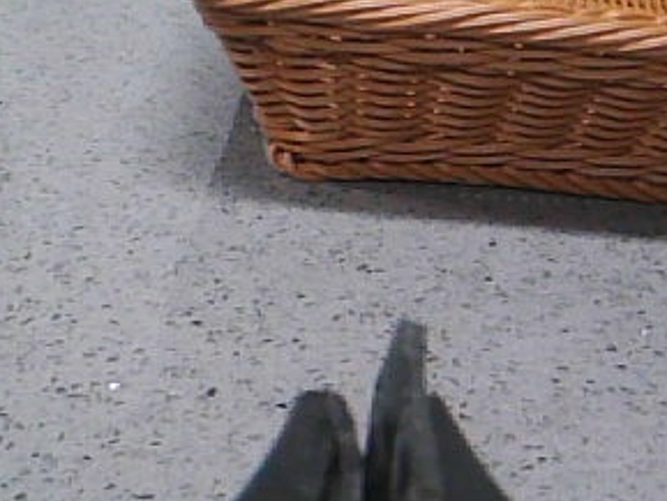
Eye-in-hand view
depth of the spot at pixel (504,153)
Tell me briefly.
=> That's 0.328 m.
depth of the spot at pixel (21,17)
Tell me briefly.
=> That's 0.460 m.
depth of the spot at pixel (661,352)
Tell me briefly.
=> That's 0.274 m.
